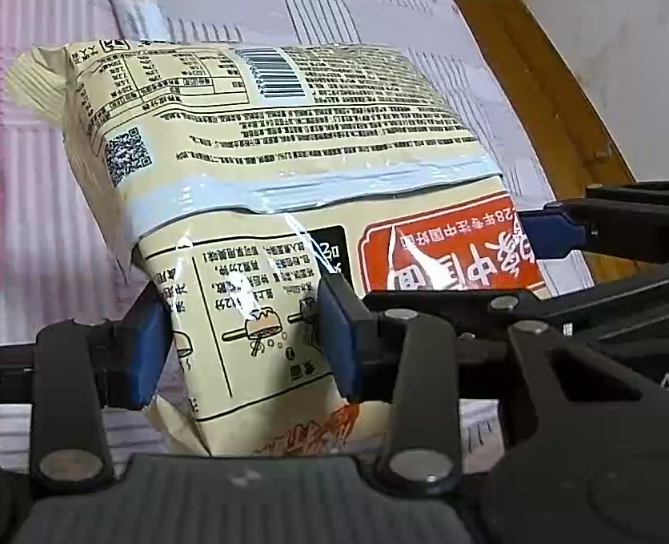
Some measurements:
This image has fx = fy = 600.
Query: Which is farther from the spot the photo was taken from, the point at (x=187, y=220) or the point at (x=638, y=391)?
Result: the point at (x=187, y=220)
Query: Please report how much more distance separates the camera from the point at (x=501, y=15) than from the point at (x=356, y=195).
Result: about 167.8 cm
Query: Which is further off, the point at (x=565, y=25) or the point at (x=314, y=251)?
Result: the point at (x=565, y=25)
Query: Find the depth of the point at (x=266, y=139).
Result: about 14.9 cm
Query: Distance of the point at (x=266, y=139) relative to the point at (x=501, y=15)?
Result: about 196.4 cm
